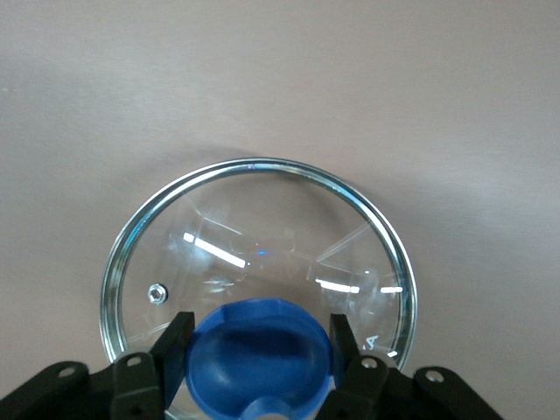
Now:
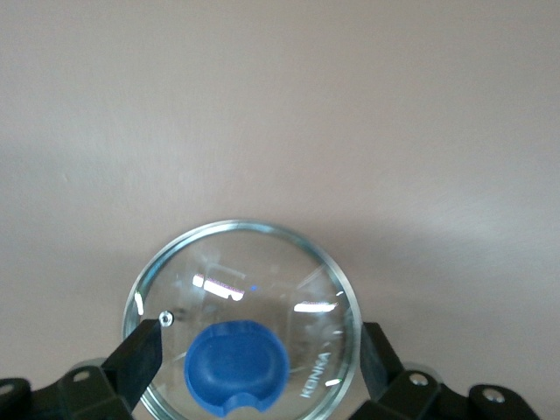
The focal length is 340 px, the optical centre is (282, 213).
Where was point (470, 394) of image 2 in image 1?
on the gripper
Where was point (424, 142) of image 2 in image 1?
[429, 75]
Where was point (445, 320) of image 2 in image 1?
[426, 285]
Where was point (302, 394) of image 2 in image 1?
hidden
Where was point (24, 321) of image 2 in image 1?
out of view
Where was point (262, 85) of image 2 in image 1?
out of view
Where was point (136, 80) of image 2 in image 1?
out of view
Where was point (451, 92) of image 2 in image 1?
[471, 12]
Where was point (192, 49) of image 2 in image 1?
out of view
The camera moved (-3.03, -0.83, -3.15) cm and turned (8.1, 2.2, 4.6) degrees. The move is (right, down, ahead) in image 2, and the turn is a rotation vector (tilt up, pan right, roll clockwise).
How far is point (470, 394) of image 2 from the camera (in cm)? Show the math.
Same point in image 1: it moves with the camera, so can't triangulate
Depth ≈ 9.8 cm
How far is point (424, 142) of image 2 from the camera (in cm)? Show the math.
Same point in image 1: (429, 75)
Lens distortion: small
Without the rotation = (429, 75) rotated by (-8.1, -2.2, -4.6) degrees = (398, 120)
Parallax in x = 398 - 424 = -26 px
Pixels from centre = 398 - 282 = 116 px
Depth = (focal length × move right - pixels from centre × move ahead) / parallax = (340 × (-3.03) - 116 × (-3.15)) / (-26) = (-1030.2 - (-365.4)) / (-26) = -664.8 / (-26) = 25.6 cm
